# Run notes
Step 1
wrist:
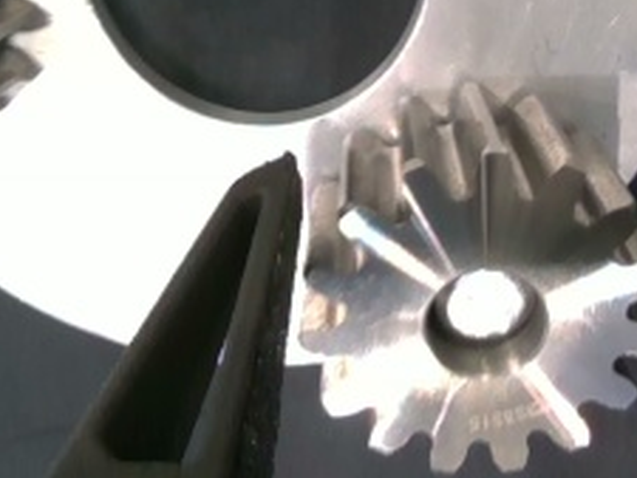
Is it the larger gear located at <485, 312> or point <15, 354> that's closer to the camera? the larger gear located at <485, 312>
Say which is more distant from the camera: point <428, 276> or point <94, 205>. point <94, 205>
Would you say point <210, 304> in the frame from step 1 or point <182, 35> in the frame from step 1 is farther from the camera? point <182, 35> in the frame from step 1
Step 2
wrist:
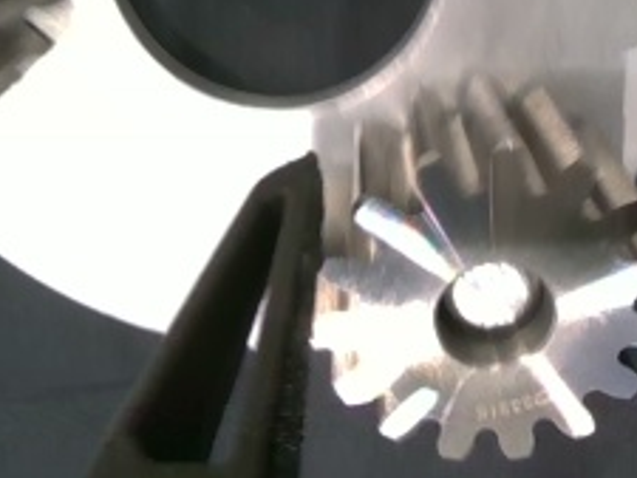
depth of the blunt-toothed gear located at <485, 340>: 121 millimeters
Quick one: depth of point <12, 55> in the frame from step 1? 135 millimeters
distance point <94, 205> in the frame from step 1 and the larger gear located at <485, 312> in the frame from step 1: 68 millimeters
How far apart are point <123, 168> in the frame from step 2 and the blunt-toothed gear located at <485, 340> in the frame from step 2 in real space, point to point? 66 millimeters
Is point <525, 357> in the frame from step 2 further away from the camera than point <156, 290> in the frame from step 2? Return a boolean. false
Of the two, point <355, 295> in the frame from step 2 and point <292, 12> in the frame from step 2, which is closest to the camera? point <355, 295> in the frame from step 2
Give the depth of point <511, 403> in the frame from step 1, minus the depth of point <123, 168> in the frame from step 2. -32 millimeters
